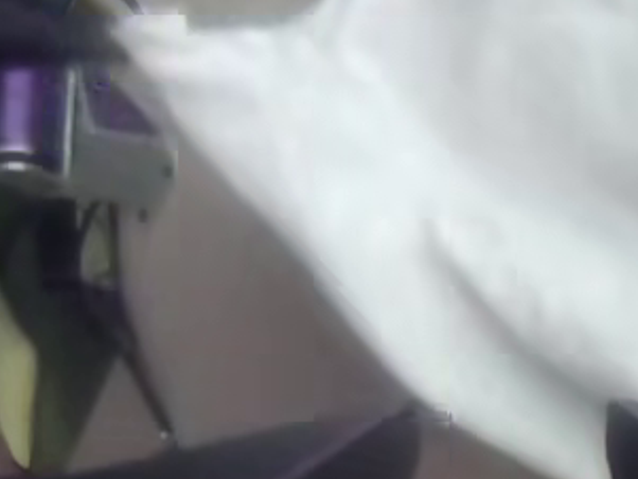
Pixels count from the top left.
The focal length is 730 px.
- What's the depth of the spot at x=600, y=193 in this frame (cm)? A rough figure will do. Return JSON.
- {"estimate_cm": 19}
- What's the camera's distance to the spot at x=592, y=94 (cm)? A rough figure will do. Return JSON.
- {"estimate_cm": 19}
- Work out how far the spot at x=571, y=249 is from the camera's viewpoint. In cm, please. A rough figure will do. Return JSON.
- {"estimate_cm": 19}
- How far back from the lens is the spot at x=253, y=236 (cm)? A rough figure will do. Return JSON.
- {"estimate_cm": 38}
- Tell me which of the spot at x=246, y=60 and the spot at x=249, y=346 sits nearer to the lens. Return JSON.
- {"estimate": "spot at x=246, y=60"}
- How far from the camera would you say the spot at x=598, y=47 is (cm)? A rough figure will do. Return JSON.
- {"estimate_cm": 19}
- Tell me the distance between the spot at x=246, y=60 and the spot at x=253, y=236. In cm, please. A rough figure will do. Return JSON.
- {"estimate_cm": 20}
- how far is the spot at x=571, y=249 from the spot at x=592, y=94 in real life
In cm, please. A rough figure will do. Return JSON.
- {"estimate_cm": 4}
